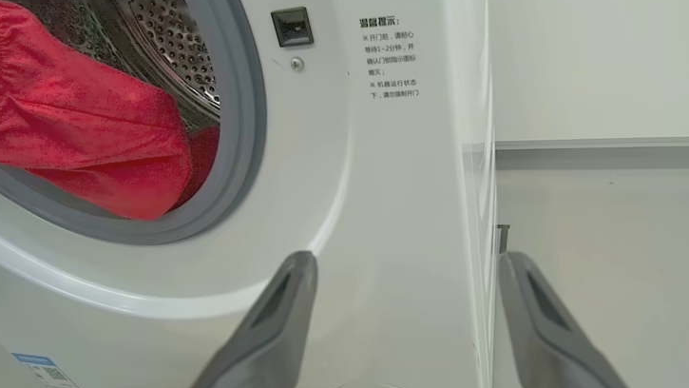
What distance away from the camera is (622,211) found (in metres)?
0.81

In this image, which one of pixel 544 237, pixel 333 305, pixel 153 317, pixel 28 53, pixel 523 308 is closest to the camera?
pixel 523 308

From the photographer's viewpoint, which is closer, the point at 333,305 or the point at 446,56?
the point at 446,56

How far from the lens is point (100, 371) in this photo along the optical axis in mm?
560

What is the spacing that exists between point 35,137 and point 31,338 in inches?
14.11

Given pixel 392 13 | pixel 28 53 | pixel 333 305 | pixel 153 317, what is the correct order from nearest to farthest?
pixel 392 13 → pixel 28 53 → pixel 333 305 → pixel 153 317

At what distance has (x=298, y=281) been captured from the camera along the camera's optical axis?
9.9cm

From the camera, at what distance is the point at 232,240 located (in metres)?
0.41

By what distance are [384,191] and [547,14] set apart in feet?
2.04

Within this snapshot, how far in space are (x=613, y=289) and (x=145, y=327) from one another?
0.63m

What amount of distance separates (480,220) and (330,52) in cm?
18.4

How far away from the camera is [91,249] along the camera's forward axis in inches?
18.30

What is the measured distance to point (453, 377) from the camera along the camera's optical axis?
415mm

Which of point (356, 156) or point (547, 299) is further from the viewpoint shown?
point (356, 156)

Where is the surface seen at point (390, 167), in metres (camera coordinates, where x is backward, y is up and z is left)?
(-0.310, 0.017, -0.030)

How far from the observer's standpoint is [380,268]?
0.36m

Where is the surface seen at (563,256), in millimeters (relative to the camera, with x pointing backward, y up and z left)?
(-739, -99, -359)

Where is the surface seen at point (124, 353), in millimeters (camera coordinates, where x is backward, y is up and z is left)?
(-520, -175, 242)

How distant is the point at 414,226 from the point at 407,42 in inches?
4.87

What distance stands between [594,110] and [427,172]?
0.69 metres

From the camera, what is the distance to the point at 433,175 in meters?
0.30

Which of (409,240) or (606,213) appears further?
(606,213)

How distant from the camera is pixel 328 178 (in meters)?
0.35
